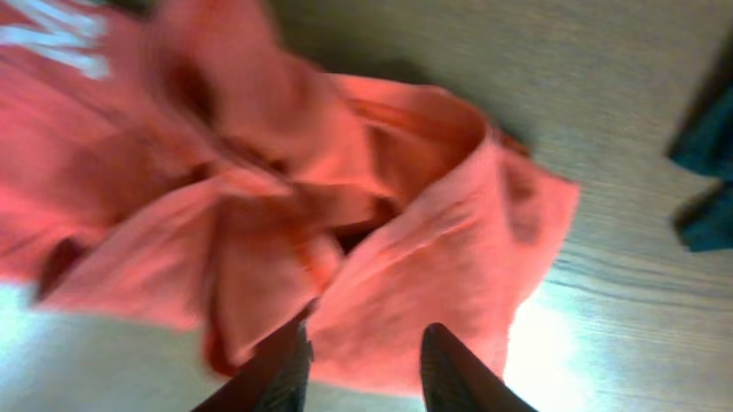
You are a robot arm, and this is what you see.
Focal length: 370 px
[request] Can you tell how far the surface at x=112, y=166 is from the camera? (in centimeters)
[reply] About 16 centimeters.
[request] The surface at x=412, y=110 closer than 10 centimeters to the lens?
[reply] No.
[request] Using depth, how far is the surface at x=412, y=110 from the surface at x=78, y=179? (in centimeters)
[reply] About 15 centimeters.
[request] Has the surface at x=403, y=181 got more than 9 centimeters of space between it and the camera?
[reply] Yes.
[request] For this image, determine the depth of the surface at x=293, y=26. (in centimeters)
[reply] About 18 centimeters.
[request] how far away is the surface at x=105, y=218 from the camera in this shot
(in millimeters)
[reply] About 162 millimeters.
